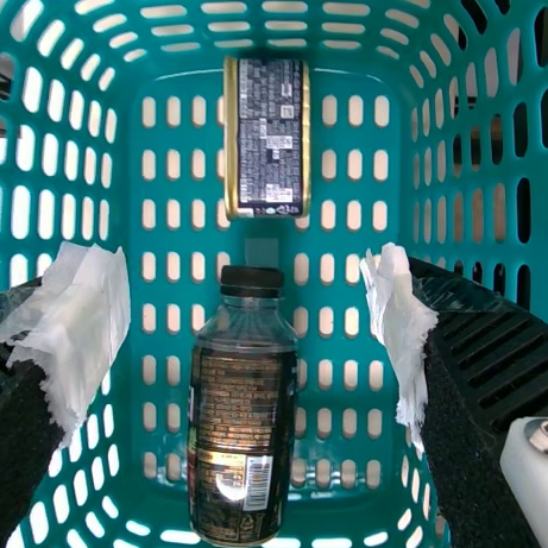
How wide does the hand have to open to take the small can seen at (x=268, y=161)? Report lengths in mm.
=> Roughly 49 mm.
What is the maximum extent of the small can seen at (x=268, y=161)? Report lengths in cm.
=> Estimated 9.1 cm.
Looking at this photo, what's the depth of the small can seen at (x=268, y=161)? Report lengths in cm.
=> The depth is 27.1 cm.
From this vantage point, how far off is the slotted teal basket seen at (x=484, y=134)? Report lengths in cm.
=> Depth: 21.0 cm.
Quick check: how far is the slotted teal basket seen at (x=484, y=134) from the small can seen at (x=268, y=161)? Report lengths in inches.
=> Looks like 4.6 in.
